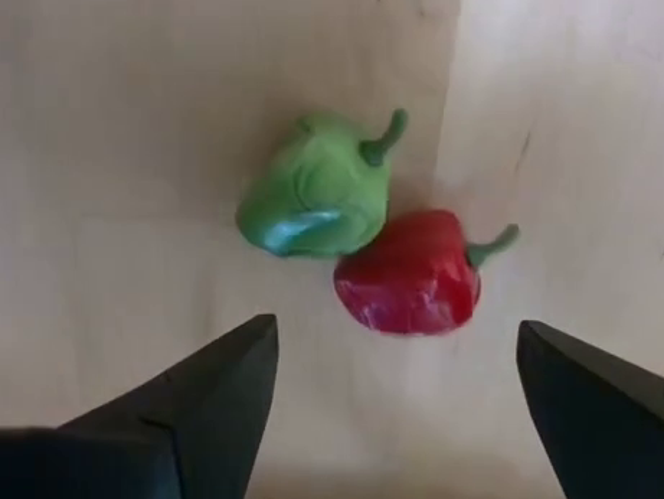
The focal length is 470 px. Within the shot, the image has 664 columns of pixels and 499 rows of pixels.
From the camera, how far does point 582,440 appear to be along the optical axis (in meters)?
0.078

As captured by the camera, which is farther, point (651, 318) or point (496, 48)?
point (651, 318)

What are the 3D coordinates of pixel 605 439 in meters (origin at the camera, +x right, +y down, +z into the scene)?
(0.044, 0.031, 0.072)

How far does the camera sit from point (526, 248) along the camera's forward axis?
0.421ft

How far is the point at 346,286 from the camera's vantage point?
0.385 feet

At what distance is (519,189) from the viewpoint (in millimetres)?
120

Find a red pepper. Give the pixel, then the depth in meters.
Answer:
(414,274), 0.109 meters

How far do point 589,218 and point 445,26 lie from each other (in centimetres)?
6.3

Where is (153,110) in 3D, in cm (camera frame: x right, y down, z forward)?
(-4.4, -3.4, 11.8)

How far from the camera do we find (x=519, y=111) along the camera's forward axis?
0.111 meters

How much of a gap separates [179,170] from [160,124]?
12 millimetres

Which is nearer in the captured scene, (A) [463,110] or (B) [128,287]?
(A) [463,110]

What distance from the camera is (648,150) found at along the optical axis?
0.112 meters

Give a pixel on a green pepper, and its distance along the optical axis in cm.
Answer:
(316, 188), 9.8 cm

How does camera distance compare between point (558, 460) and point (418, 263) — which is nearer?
point (558, 460)

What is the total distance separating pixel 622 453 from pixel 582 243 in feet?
0.232

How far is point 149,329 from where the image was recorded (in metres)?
0.153

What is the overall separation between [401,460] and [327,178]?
0.126 metres

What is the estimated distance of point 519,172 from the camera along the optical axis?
0.387ft
